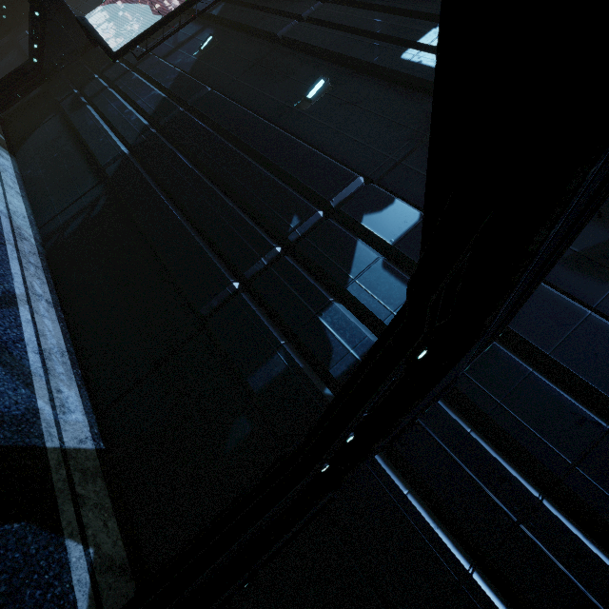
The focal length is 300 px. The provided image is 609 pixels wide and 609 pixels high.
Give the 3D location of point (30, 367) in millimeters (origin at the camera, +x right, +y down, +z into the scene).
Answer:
(-4043, 935, 4500)

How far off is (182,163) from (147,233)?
6.53 feet

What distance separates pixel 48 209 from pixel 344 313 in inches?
349

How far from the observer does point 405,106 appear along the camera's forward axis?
6004 mm

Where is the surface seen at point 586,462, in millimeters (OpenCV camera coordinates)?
(2624, 1474, 2832)

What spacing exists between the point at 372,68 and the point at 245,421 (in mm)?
7508

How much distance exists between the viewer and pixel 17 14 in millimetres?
18188

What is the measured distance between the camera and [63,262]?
6.93 metres

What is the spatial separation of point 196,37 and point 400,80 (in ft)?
28.0

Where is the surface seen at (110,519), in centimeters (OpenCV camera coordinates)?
(-243, 269, 382)

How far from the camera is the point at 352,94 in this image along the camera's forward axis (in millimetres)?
6648

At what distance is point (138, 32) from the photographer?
12516 millimetres

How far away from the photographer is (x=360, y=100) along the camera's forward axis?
6.49 meters

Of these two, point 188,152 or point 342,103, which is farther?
point 188,152

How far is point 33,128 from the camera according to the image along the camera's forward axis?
1107 centimetres

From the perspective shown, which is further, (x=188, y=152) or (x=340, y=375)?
(x=188, y=152)

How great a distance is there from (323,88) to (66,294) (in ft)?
23.5

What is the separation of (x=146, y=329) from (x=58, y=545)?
3.02 meters

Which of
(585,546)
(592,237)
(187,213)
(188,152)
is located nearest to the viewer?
(585,546)

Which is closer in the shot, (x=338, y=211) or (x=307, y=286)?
(x=307, y=286)

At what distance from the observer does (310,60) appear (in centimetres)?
777

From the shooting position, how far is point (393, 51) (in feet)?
21.5

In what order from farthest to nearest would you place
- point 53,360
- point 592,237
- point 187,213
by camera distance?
point 187,213
point 53,360
point 592,237
